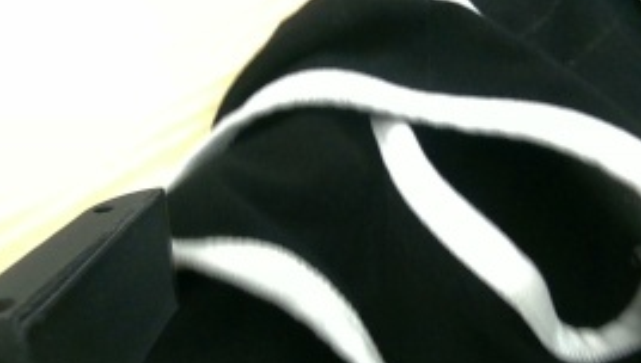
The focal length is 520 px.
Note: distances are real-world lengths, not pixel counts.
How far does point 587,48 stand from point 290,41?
0.352ft

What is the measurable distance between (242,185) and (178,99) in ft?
0.232

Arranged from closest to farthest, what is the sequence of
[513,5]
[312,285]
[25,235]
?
[312,285], [25,235], [513,5]

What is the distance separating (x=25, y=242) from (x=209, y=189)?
2.58 inches

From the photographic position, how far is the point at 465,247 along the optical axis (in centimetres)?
10.2

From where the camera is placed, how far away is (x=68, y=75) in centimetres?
16.8

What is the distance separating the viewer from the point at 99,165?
0.151m

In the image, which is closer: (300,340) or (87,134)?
(300,340)

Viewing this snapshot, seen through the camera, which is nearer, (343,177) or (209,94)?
(343,177)

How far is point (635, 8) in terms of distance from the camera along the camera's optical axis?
0.181 metres

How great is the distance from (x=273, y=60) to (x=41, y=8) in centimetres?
9.7

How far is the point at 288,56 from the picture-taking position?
0.136 meters

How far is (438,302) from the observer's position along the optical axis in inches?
4.42

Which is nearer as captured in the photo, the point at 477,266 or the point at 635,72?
the point at 477,266

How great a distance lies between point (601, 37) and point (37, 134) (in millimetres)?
185

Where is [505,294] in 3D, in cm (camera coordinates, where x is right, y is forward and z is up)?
(4.0, 10.8, -2.4)

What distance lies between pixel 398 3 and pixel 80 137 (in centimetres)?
9.8

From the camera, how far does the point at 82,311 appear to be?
0.226 feet

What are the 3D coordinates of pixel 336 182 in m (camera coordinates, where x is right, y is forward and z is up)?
(0.003, 0.107, 0.000)

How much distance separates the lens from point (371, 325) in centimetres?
10.2

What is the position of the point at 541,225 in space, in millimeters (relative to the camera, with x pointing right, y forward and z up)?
(50, 114, -10)

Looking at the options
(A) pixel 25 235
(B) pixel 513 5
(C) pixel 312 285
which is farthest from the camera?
(B) pixel 513 5

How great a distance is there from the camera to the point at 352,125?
11.9cm
